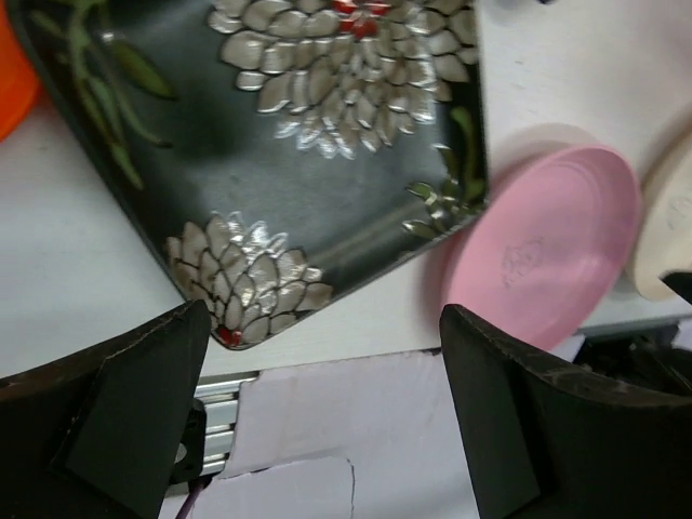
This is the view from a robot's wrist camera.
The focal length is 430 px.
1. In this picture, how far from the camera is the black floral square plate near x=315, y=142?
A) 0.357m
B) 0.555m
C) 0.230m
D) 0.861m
C
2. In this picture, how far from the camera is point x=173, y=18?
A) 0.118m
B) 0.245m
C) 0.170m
C
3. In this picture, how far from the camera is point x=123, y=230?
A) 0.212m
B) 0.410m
A
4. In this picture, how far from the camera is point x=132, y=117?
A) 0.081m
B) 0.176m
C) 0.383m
B
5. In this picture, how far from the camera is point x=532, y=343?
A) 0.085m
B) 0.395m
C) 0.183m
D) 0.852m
B
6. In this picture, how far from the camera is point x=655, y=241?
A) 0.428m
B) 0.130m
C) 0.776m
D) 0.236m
A
